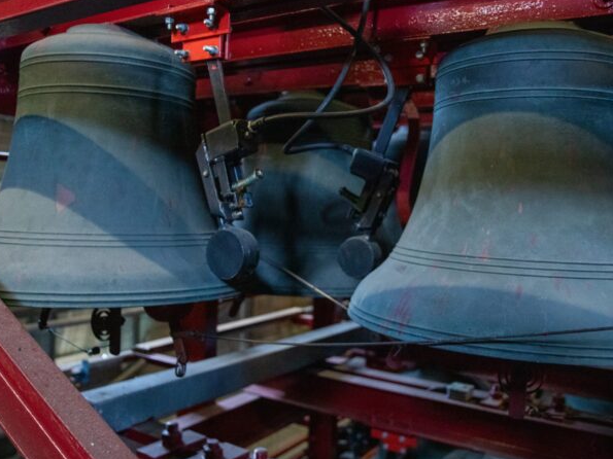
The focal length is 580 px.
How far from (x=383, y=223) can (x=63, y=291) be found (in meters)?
1.07

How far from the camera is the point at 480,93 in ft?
4.06

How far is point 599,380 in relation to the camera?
9.12 ft

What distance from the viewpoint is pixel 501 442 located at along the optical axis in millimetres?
2466

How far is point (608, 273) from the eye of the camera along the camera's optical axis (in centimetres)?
106

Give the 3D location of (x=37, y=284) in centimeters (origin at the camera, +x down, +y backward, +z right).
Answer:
(12, -127, -58)

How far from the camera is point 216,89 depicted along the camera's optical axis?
131 centimetres

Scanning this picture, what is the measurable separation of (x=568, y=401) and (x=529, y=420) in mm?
1326

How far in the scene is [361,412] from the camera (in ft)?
9.46

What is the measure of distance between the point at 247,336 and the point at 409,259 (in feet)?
15.1

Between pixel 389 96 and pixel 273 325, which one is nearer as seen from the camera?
pixel 389 96

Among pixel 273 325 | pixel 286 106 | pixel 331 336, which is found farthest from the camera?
pixel 273 325

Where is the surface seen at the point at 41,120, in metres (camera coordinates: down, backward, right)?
(-0.27, -1.47, -0.66)

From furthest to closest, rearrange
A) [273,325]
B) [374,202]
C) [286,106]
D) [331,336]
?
1. [273,325]
2. [331,336]
3. [286,106]
4. [374,202]

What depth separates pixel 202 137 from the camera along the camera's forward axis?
4.46 ft

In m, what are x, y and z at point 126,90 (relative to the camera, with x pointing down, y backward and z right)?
(-0.35, -1.44, -0.45)

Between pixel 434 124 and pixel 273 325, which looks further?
pixel 273 325

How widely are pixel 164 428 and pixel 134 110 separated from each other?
1.32 meters

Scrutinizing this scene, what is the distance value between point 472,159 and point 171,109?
0.78 metres

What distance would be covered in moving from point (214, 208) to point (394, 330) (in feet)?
1.68

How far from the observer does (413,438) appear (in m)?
2.84

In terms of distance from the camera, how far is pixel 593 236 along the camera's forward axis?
1.11 m

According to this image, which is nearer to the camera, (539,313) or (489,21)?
(539,313)
